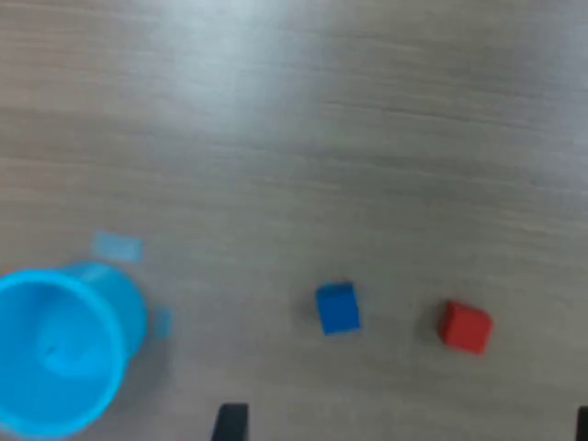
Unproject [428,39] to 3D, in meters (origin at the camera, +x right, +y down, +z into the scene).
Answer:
(0.091, -0.122, 0.379)

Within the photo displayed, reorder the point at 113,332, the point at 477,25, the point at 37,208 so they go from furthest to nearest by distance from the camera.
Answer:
the point at 37,208 > the point at 477,25 > the point at 113,332

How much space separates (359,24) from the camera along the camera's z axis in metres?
0.380

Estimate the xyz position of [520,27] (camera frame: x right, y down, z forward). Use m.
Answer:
(0.150, -0.129, 0.376)

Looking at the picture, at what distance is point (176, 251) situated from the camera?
400 millimetres

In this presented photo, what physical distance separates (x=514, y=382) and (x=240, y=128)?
263 millimetres

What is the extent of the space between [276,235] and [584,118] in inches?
8.75

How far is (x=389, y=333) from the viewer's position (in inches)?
15.72

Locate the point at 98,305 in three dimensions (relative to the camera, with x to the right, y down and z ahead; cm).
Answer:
(-11.3, 4.8, 32.8)

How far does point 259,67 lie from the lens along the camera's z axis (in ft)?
1.263

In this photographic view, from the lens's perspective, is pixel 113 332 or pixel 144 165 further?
pixel 144 165

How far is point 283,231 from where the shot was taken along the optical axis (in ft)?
1.299

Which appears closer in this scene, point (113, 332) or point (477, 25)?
point (113, 332)

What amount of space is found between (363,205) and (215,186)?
0.343 feet

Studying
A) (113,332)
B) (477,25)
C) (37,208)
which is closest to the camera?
(113,332)

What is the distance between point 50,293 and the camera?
392 mm

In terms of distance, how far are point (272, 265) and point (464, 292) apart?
0.445 feet

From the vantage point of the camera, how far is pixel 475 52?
379mm

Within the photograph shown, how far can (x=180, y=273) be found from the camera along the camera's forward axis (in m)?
0.402

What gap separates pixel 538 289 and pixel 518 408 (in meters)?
0.086

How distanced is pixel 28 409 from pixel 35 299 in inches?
2.85

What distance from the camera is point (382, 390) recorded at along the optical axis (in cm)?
40.3
